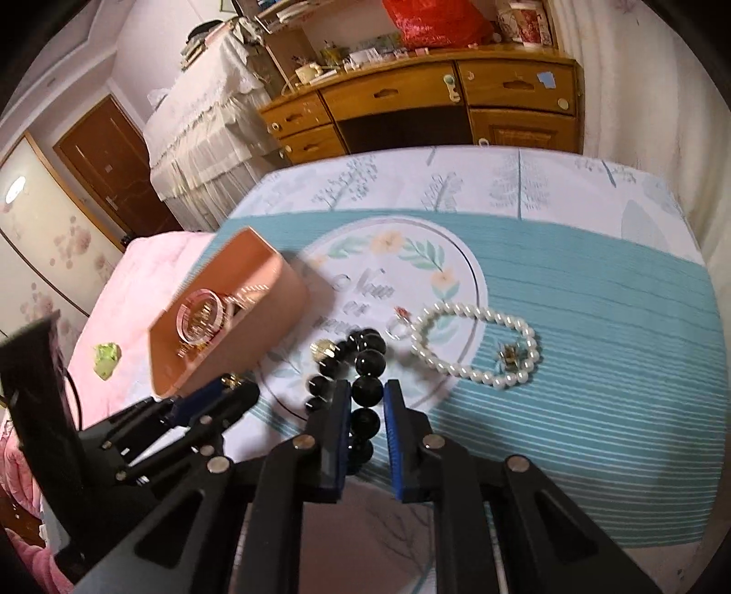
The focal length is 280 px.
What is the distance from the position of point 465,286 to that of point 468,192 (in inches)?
4.57

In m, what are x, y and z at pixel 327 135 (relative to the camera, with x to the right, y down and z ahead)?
(-0.155, -0.701, 0.928)

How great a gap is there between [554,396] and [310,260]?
24.0 centimetres

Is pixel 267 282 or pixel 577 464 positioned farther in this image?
pixel 267 282

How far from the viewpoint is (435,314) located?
19.0cm

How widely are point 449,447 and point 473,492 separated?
0.064ft

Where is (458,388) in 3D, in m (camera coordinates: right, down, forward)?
(0.055, 0.044, 0.158)

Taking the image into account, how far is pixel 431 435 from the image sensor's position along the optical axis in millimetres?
79

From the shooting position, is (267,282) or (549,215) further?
(267,282)

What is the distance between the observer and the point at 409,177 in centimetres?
29.2

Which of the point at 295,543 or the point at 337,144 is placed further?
the point at 337,144

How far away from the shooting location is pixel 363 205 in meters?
0.290

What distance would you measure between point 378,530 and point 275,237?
317 mm

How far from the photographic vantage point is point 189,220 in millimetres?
1830

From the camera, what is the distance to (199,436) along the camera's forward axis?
0.369 feet

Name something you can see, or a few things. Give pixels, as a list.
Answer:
- black bead bracelet [368, 363]
- pearl bracelet [475, 345]

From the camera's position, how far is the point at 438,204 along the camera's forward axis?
249 mm

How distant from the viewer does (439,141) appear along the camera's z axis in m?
0.776
